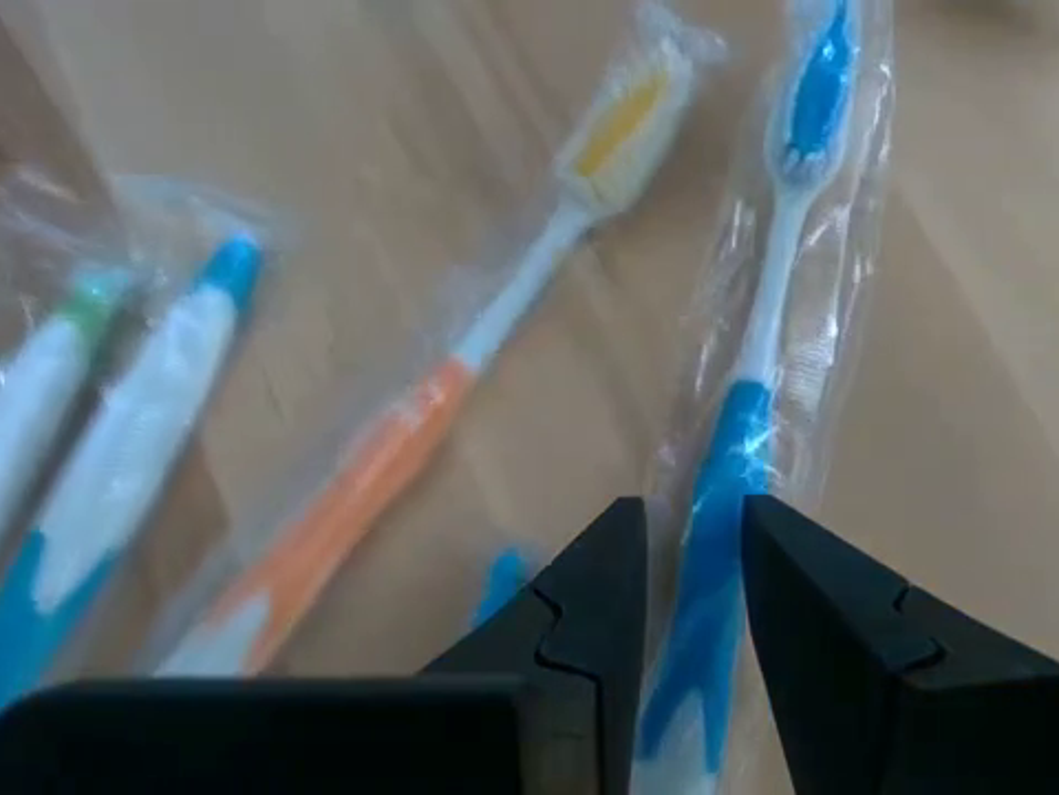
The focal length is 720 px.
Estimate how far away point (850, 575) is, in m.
0.076
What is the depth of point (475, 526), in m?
0.118
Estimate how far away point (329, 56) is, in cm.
13.8
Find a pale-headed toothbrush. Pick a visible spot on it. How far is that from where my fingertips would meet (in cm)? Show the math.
Where the fingertips would meet: at (705, 518), depth ~ 10.9 cm
Pale-headed toothbrush: at (129, 444), depth ~ 12.3 cm
Forward = object depth - fingertip depth = 12.3 - 10.9 = 1.4 cm
Right of the fingertips ~ -9.9 cm
Down from the fingertips ~ -1.0 cm
Total distance = sqrt(forward**2 + right**2 + down**2) = sqrt(1.4**2 + (-9.9)**2 + (-1.0)**2) = 10.0 cm
